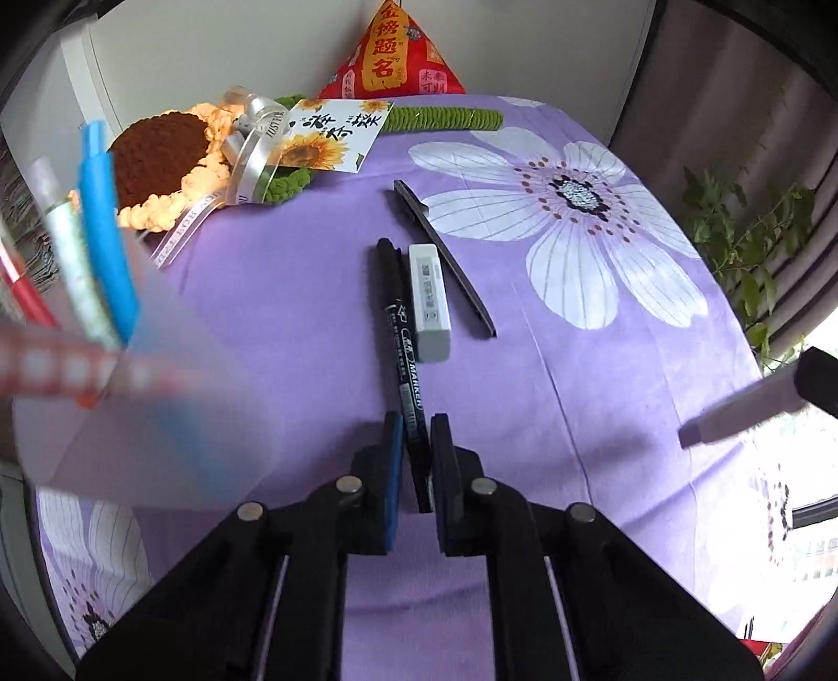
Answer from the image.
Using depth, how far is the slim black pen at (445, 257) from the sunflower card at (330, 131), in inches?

5.6 in

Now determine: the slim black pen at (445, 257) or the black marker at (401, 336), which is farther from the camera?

the slim black pen

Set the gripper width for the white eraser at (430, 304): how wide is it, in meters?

0.016 m

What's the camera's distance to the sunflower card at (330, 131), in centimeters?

19.9 cm

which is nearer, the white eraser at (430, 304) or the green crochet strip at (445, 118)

the white eraser

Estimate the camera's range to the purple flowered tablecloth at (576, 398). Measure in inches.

5.5 in

